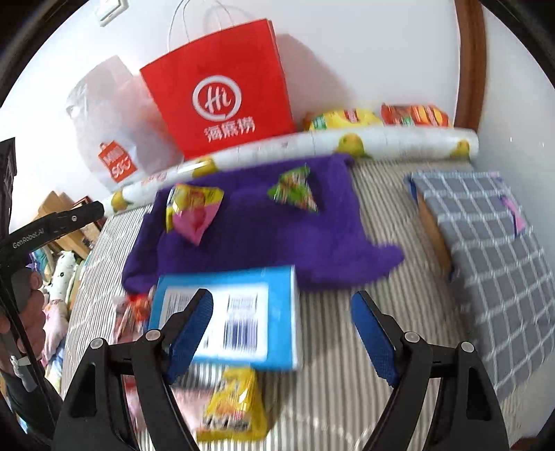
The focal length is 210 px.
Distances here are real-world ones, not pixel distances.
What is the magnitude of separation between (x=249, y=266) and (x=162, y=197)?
23.2cm

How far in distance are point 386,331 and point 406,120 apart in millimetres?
454

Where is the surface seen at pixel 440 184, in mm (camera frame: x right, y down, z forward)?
(233, -76, 244)

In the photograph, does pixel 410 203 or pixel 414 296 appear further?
pixel 410 203

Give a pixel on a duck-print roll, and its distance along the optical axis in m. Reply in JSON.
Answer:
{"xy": [312, 149], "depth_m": 0.320}

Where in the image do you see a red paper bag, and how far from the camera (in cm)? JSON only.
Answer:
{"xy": [222, 94], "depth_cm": 28.3}

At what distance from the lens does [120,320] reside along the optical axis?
227 millimetres

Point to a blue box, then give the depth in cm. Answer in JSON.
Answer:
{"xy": [239, 319], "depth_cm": 16.9}

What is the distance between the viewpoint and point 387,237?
0.26m

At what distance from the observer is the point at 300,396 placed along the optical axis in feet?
0.55

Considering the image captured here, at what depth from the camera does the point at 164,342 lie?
65 mm

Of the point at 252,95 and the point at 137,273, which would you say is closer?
the point at 137,273

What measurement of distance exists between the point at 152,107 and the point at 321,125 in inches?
13.70

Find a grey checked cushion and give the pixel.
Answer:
(486, 229)

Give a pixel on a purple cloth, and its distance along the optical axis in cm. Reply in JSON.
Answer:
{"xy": [250, 239], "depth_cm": 29.1}

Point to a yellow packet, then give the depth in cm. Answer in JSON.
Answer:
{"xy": [236, 406], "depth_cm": 13.4}

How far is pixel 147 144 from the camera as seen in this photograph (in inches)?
13.20

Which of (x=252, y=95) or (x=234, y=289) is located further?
(x=252, y=95)

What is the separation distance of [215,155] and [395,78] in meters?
0.43

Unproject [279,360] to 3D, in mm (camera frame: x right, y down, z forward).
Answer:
(-2, 96, 145)

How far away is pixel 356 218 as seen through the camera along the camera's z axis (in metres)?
0.24

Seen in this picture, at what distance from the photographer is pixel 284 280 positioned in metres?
0.18

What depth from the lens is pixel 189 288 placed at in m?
0.20
